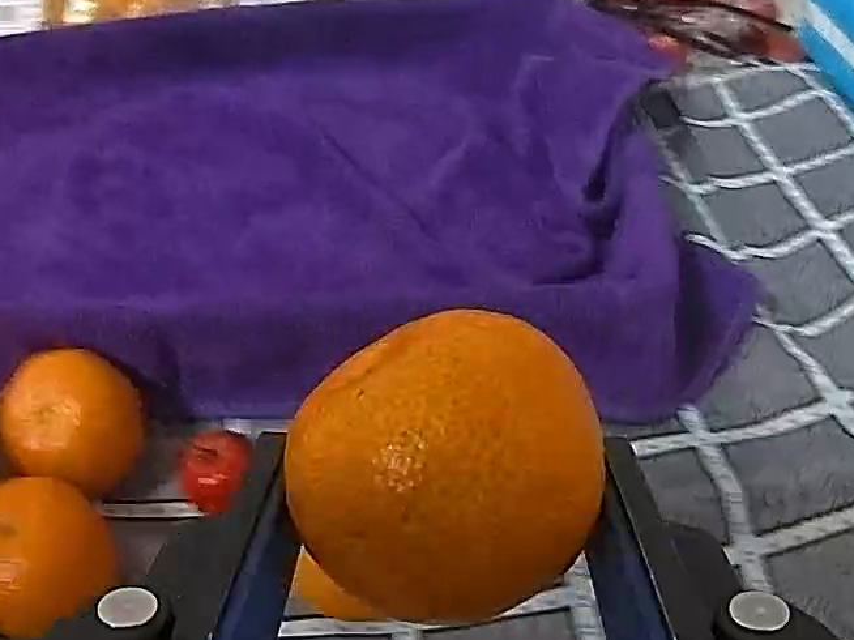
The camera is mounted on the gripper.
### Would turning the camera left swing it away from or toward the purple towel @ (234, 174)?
Toward.

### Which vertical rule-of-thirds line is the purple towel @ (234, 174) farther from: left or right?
Right.

